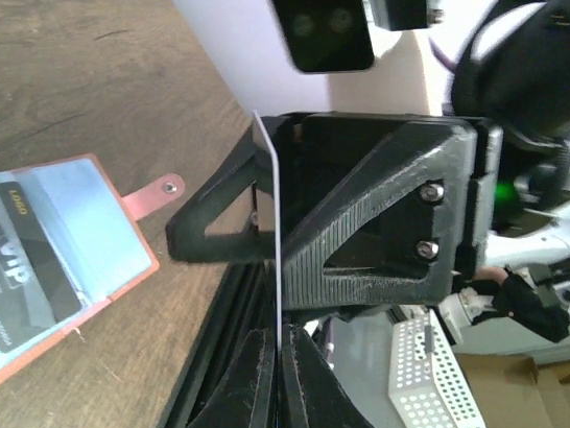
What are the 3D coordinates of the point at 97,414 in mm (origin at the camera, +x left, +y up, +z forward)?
(110, -118, 239)

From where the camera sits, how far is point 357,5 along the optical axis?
141 millimetres

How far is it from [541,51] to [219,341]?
0.31m

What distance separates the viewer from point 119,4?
0.44 m

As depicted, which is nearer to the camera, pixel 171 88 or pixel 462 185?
pixel 462 185

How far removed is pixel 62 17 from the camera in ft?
1.16

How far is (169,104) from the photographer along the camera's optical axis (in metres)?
0.45

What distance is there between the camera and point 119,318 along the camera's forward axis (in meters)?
0.28

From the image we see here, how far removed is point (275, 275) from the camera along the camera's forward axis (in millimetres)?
106

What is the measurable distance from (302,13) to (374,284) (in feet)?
0.34

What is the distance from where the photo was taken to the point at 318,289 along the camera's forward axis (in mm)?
120

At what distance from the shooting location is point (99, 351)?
0.841ft

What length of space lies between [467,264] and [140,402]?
8.79 inches

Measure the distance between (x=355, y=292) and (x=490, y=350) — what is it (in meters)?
3.77

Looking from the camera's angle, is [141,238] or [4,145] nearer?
[4,145]

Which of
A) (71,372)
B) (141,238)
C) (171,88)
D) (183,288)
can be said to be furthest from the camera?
(171,88)

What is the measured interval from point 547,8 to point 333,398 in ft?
0.65

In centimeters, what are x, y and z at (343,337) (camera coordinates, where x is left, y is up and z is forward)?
(-8.7, -18.2, 60.9)

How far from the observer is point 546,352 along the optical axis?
3254 millimetres

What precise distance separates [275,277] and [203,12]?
24.54 inches

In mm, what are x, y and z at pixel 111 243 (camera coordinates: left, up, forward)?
(123, -21, 287)

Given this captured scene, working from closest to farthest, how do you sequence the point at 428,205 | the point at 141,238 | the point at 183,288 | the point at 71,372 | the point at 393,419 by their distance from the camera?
the point at 428,205
the point at 71,372
the point at 141,238
the point at 183,288
the point at 393,419

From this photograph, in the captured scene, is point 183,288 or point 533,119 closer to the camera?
point 533,119
